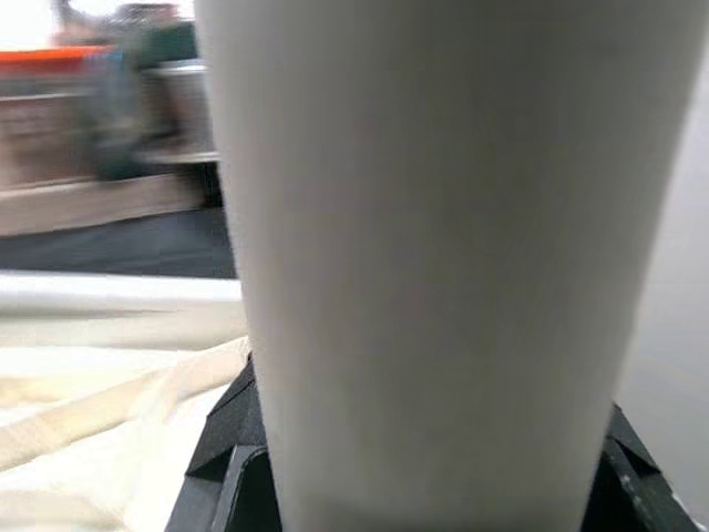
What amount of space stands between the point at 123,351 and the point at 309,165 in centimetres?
40.9

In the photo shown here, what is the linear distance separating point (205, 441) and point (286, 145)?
0.160ft

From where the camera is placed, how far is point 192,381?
0.347 meters

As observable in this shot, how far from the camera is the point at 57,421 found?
327 mm

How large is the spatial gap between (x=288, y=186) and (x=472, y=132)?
0.020 metres

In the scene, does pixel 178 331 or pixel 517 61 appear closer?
pixel 517 61

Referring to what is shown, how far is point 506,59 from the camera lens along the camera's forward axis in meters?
0.041

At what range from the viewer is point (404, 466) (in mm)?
57

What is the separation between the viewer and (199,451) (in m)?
0.068

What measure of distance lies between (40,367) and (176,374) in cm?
14.2

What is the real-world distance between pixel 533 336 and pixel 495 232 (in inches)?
0.53

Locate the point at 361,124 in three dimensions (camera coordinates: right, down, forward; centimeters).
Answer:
(0.0, -1.4, 4.3)

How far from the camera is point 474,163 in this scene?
0.044m

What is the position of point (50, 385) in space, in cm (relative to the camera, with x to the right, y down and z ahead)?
(-25.6, 10.1, 37.1)

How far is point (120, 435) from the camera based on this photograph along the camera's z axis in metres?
0.319

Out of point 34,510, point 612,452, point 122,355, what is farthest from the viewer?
point 122,355

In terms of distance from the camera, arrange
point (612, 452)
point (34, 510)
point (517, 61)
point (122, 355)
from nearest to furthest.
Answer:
point (517, 61) < point (612, 452) < point (34, 510) < point (122, 355)

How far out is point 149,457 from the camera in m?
0.298

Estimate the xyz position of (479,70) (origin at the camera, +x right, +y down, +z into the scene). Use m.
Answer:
(0.011, -0.018, 0.041)

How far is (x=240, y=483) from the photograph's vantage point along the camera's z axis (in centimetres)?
6.2

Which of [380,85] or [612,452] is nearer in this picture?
[380,85]

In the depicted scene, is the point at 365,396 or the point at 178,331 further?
the point at 178,331

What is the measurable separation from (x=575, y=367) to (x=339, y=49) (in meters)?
0.044
